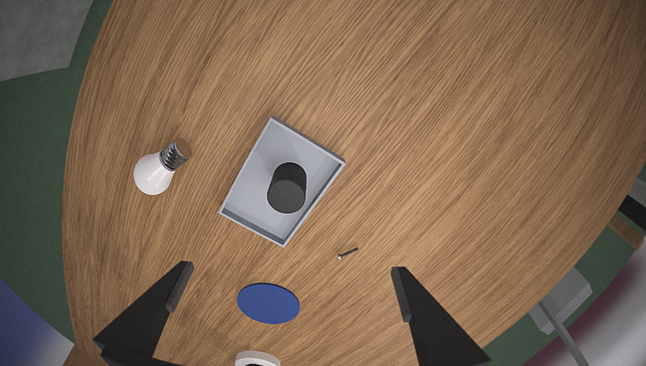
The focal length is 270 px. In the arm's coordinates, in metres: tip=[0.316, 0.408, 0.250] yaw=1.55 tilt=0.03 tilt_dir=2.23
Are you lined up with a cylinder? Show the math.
Cylinder: at (287, 188)
Spot straight below the gripper: (304, 141)
Offset right in the image ~ -0.013 m
Offset up in the image ~ -0.030 m
Image right, in the arm's axes = (cos(yaw), sin(yaw)) = (cos(1.55), sin(1.55)) = (0.021, 1.000)
Image up, in the arm's axes = (-sin(yaw), cos(yaw)) = (-1.000, 0.021)
Move = offset right * image right + offset up * image up = -0.013 * (0.021, 1.000) + (-0.030) * (-1.000, 0.021) = (0.030, -0.014) m
New position = tip + move = (0.316, 0.408) + (0.030, -0.014) = (0.346, 0.394) m
Distance to move = sqrt(0.030**2 + (-0.014)**2) = 0.033 m
Lined up (within 0.02 m)? 0.033 >= 0.02, so no
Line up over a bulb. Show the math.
Bulb: at (161, 167)
Spot straight below the gripper: (304, 141)
Offset right in the image ~ -0.145 m
Offset up in the image ~ -0.012 m
Image right, in the arm's axes = (cos(yaw), sin(yaw)) = (cos(1.55), sin(1.55)) = (0.021, 1.000)
Image up, in the arm's axes = (-sin(yaw), cos(yaw)) = (-1.000, 0.021)
Move = offset right * image right + offset up * image up = -0.145 * (0.021, 1.000) + (-0.012) * (-1.000, 0.021) = (0.009, -0.145) m
New position = tip + move = (0.316, 0.408) + (0.009, -0.145) = (0.325, 0.263) m
Distance to move = sqrt(0.009**2 + (-0.145)**2) = 0.145 m
Lined up before moving (within 0.02 m)? 0.145 >= 0.02, so no
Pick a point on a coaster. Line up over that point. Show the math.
Coaster: at (268, 303)
Spot straight below the gripper: (304, 141)
Offset right in the image ~ -0.059 m
Offset up in the image ~ -0.239 m
Image right, in the arm's axes = (cos(yaw), sin(yaw)) = (cos(1.55), sin(1.55)) = (0.021, 1.000)
Image up, in the arm's axes = (-sin(yaw), cos(yaw)) = (-1.000, 0.021)
Move = offset right * image right + offset up * image up = -0.059 * (0.021, 1.000) + (-0.239) * (-1.000, 0.021) = (0.238, -0.064) m
New position = tip + move = (0.316, 0.408) + (0.238, -0.064) = (0.554, 0.344) m
Distance to move = sqrt(0.238**2 + (-0.064)**2) = 0.246 m
Lined up before moving (within 0.02 m)? 0.246 >= 0.02, so no
